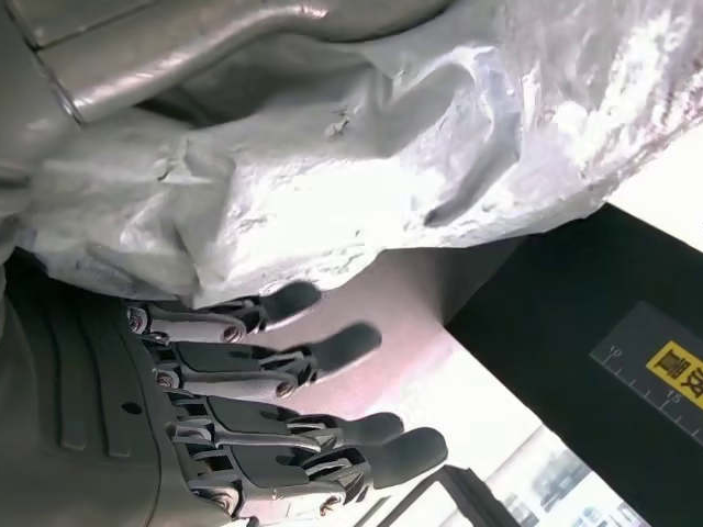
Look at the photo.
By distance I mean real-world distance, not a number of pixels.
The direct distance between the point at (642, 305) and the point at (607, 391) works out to 5.8 centimetres.
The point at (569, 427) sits 29.7 centimetres from the camera.
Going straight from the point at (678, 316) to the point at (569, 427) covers 9.3 centimetres.
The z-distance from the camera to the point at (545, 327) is 32.5 centimetres.
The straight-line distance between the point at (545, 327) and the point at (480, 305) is 4.8 centimetres.
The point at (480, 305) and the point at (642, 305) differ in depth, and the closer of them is the point at (642, 305).
